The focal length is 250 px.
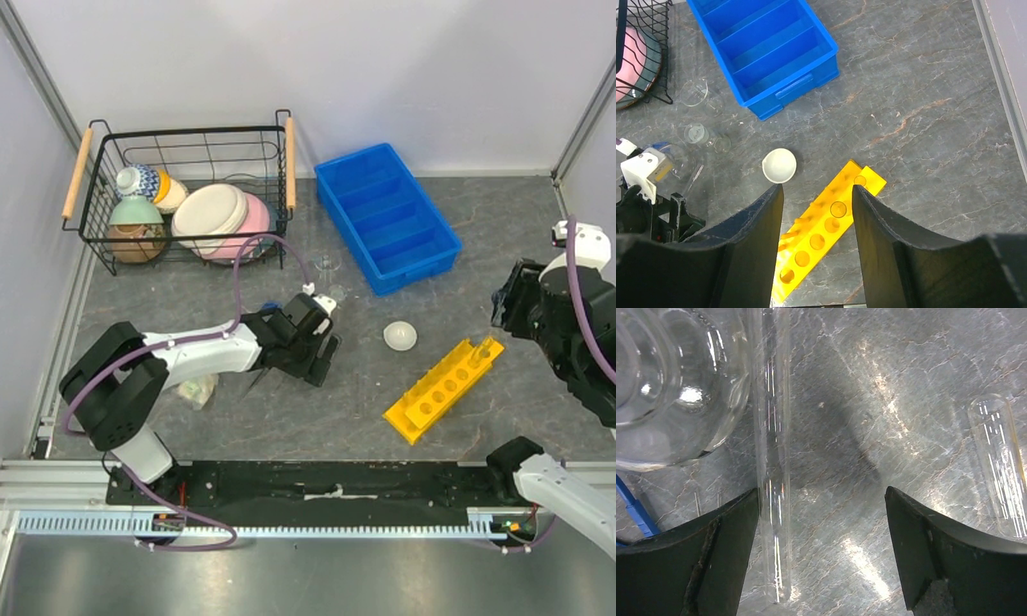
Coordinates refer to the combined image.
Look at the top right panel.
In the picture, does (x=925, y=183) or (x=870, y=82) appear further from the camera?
(x=870, y=82)

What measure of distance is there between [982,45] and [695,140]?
22.14 inches

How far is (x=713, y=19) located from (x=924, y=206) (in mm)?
567

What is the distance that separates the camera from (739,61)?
54.6 cm

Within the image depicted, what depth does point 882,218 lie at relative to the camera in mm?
91

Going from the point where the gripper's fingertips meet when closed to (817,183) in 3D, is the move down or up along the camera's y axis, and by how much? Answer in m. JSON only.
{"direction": "down", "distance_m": 0.033}

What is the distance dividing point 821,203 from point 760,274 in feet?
1.177

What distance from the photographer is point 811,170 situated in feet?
1.559

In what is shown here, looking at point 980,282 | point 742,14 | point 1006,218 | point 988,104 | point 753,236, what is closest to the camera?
point 980,282

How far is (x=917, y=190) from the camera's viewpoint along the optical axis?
17.24 inches

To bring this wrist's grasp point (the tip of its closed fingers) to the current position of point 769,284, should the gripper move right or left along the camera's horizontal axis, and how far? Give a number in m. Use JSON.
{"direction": "left", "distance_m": 0.020}

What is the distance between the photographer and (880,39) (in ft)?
1.688

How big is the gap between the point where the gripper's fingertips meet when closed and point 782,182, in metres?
0.315

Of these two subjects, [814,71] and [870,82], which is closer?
[814,71]

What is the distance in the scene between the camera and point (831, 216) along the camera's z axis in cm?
36.2

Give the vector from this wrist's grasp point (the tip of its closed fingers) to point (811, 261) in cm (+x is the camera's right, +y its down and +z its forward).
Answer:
(-1.0, 12.9, 20.4)

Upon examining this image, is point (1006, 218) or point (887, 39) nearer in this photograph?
point (1006, 218)

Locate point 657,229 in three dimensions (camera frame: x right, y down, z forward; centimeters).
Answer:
(-25.1, 11.5, 38.1)

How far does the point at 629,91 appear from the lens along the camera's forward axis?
530mm

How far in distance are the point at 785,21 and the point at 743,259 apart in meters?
0.561

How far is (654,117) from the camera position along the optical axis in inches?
22.00

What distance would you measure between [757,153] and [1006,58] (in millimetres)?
498

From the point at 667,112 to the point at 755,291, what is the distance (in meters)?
0.587

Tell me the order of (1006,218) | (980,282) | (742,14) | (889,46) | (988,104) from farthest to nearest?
(742,14), (889,46), (988,104), (1006,218), (980,282)

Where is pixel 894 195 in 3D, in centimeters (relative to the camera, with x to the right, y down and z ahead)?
(13.1, 7.2, 44.2)

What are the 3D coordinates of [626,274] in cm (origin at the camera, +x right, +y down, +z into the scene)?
(-2.6, 1.6, 3.3)

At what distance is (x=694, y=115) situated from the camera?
54.4 centimetres
